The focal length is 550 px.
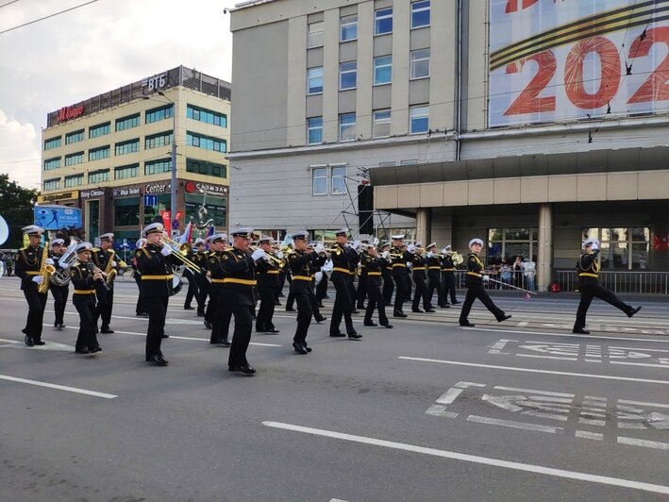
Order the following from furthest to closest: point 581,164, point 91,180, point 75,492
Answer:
1. point 91,180
2. point 581,164
3. point 75,492

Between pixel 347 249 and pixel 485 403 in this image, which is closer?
pixel 485 403

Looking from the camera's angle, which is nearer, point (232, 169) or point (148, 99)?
point (232, 169)

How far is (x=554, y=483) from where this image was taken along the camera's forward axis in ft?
12.5

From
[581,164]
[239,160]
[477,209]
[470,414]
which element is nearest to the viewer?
[470,414]

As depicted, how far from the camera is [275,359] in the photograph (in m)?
8.06

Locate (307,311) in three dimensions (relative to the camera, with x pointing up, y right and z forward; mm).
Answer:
(-944, -424, 8516)

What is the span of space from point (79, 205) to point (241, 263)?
63.7 metres

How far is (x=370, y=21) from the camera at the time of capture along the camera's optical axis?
31.9m

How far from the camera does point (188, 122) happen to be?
5462cm

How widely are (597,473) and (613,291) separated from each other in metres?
19.9

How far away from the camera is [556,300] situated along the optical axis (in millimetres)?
20141

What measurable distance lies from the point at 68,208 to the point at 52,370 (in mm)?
47034

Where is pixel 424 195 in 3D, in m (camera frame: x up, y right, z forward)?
(2.55, 4.14, 25.39)

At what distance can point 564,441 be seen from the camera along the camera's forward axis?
181 inches

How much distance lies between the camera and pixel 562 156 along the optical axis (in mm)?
22141

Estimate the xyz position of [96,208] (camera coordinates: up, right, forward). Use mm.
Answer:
(4895, -27113, 62625)

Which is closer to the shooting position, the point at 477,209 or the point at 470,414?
the point at 470,414

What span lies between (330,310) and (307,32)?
2465 centimetres

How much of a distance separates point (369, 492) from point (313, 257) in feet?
17.2

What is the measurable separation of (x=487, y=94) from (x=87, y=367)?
84.1 feet

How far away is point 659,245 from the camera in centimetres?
2538

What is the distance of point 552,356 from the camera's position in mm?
8312
